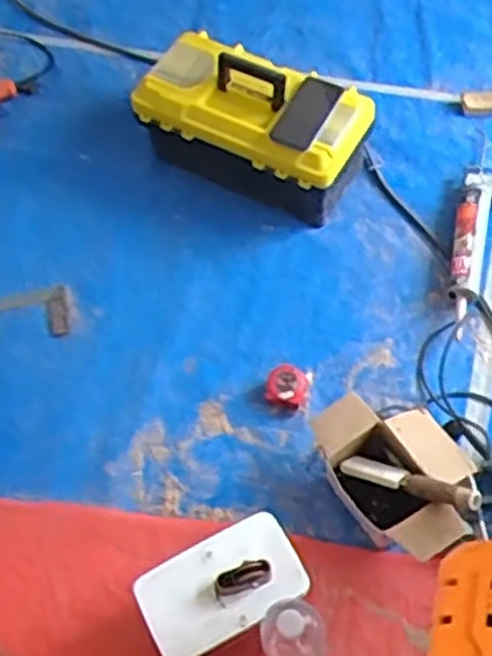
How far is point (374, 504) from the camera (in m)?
1.215
